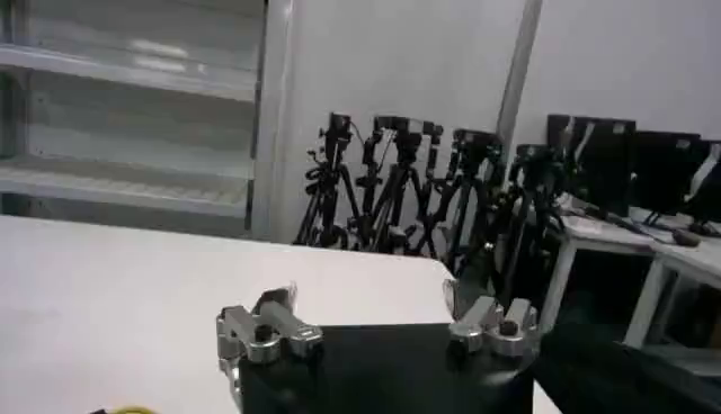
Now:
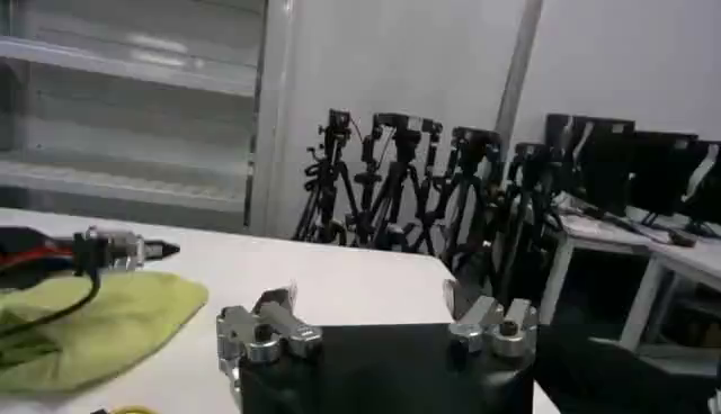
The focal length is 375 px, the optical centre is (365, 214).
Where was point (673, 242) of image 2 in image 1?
[676, 242]
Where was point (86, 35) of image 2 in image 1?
[87, 42]
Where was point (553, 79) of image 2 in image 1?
[554, 80]
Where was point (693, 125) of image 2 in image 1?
[695, 125]
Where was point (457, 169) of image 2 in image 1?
[459, 171]
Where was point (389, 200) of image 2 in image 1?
[390, 203]
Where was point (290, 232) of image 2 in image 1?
[291, 236]
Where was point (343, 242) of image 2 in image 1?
[344, 245]
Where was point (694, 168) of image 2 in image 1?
[696, 167]
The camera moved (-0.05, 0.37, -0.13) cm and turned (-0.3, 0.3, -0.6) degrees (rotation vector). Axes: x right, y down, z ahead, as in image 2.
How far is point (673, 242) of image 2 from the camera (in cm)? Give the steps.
Match in image 1: (676, 242)
Lens distortion: small
Corrected for the turn = (676, 242) rotated by (0.3, -0.3, 0.6) degrees = (672, 243)
Disparity in x = 672 - 673 = -1 px, too small to triangulate
Estimated depth: about 140.8 cm
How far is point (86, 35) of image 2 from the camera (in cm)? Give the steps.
Match in image 1: (87, 42)
Lens distortion: small
Corrected for the turn = (87, 42) rotated by (0.3, -0.3, 0.6) degrees = (85, 36)
Disparity in x = 85 - 86 = -1 px, too small to triangulate
Estimated depth: about 138.1 cm
